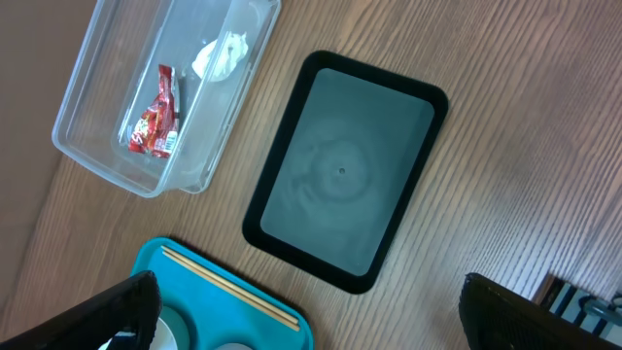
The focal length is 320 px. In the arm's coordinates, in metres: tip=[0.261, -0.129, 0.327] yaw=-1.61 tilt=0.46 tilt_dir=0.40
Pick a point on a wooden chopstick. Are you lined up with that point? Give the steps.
Wooden chopstick: pixel (243, 295)
Going straight down, the gripper lands at: (362, 196)
Gap right in the image: about -0.169 m
Gap up in the image: about -0.148 m
Image right, in the arm's axes = (cos(yaw), sin(yaw)) = (cos(-1.61), sin(-1.61)) = (-0.039, -0.999)
Image up, in the arm's axes = (-sin(yaw), cos(yaw)) = (0.999, -0.039)
Move = gap right * image right + gap up * image up = -0.169 * (-0.039, -0.999) + (-0.148) * (0.999, -0.039) = (-0.141, 0.175) m
New position = tip + move = (0.261, -0.129) + (-0.141, 0.175) = (0.120, 0.046) m
Length of the move = sqrt((-0.141)^2 + 0.175^2) = 0.225 m
Lined up (within 0.02 m)? 0.225 >= 0.02, so no
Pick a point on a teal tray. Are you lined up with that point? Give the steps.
Teal tray: pixel (224, 320)
Going straight down, the gripper lands at: (362, 196)
Gap right in the image: about -0.204 m
Gap up in the image: about -0.191 m
Image right, in the arm's axes = (cos(yaw), sin(yaw)) = (cos(-1.61), sin(-1.61)) = (-0.039, -0.999)
Image up, in the arm's axes = (-sin(yaw), cos(yaw)) = (0.999, -0.039)
Move = gap right * image right + gap up * image up = -0.204 * (-0.039, -0.999) + (-0.191) * (0.999, -0.039) = (-0.183, 0.211) m
New position = tip + move = (0.261, -0.129) + (-0.183, 0.211) = (0.078, 0.082) m
Length of the move = sqrt((-0.183)^2 + 0.211^2) = 0.279 m
Lined up (within 0.02 m)? 0.279 >= 0.02, so no
